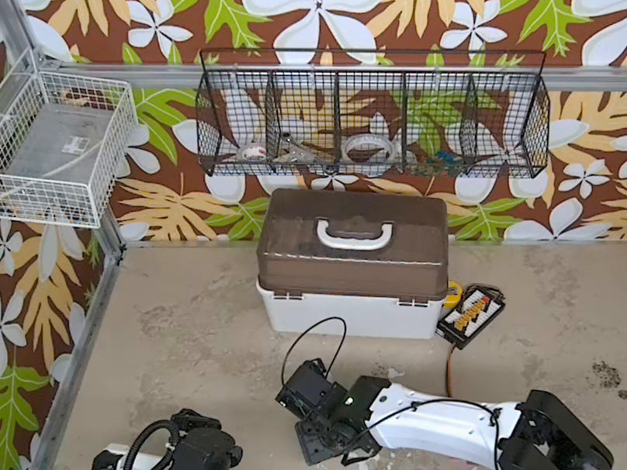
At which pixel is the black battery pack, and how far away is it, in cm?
(479, 305), 110.7 cm
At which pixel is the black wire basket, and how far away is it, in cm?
(272, 111), 98.0 cm
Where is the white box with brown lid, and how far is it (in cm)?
(329, 262), 90.8 cm
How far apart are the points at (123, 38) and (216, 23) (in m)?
0.16
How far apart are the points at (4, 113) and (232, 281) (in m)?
0.48
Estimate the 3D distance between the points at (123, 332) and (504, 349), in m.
0.73
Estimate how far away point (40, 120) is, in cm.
91.5
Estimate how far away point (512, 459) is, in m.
0.52
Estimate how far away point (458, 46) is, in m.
0.92
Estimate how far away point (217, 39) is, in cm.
91.2
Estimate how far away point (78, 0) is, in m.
0.87
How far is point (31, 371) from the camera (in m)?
0.97
